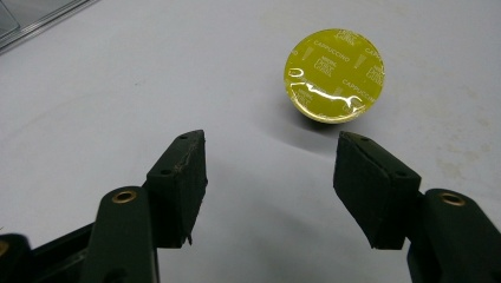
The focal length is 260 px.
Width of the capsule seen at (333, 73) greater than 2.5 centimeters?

yep

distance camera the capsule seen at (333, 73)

about 13.8 centimeters

